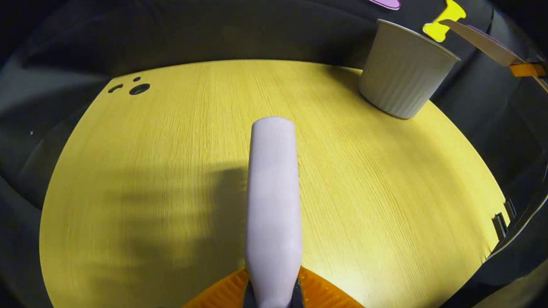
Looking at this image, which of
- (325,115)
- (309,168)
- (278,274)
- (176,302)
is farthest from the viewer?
(325,115)

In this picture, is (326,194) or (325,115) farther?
(325,115)

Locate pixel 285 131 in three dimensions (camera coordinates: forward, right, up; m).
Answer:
(0.158, 0.009, 0.020)

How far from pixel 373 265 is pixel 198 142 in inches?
12.17

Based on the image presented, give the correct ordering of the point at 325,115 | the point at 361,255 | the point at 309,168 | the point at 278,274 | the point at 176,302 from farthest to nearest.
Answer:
the point at 325,115, the point at 309,168, the point at 361,255, the point at 176,302, the point at 278,274

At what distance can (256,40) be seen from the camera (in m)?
0.44

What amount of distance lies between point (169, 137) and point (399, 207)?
37.8cm

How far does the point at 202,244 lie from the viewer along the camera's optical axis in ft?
0.61

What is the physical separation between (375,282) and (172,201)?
0.28 m

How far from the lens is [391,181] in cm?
29.3

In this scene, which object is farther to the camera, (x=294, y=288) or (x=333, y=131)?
(x=333, y=131)

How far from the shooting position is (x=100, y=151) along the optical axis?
245mm

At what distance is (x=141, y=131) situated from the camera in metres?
0.28

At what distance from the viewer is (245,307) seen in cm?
7.8

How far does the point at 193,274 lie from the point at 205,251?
0.03 metres

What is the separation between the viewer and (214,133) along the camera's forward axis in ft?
0.99

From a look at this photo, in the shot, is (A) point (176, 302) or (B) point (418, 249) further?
(B) point (418, 249)

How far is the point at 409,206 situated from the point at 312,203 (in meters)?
0.17

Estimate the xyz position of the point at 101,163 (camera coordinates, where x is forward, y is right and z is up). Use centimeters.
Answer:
(23.2, -26.7, -0.6)

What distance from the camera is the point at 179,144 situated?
0.912 feet

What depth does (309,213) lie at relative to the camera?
0.771 feet

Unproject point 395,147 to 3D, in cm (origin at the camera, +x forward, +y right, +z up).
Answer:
(35.5, 24.2, 2.0)
